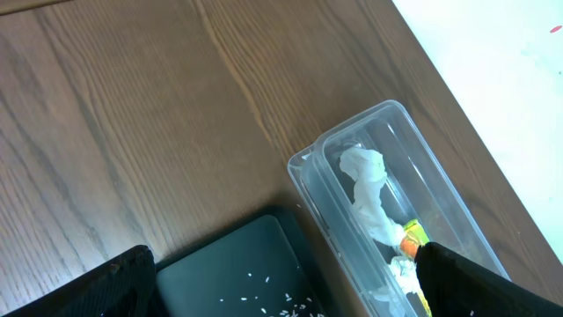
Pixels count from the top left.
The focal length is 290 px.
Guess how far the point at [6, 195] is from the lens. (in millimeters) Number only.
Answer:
305
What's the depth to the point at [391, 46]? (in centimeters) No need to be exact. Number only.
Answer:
51
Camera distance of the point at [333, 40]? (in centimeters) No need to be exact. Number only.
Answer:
48
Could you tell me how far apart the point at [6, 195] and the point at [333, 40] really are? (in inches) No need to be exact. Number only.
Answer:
19
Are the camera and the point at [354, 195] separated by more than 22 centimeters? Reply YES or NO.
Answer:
YES
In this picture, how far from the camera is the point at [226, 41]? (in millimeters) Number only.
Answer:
422
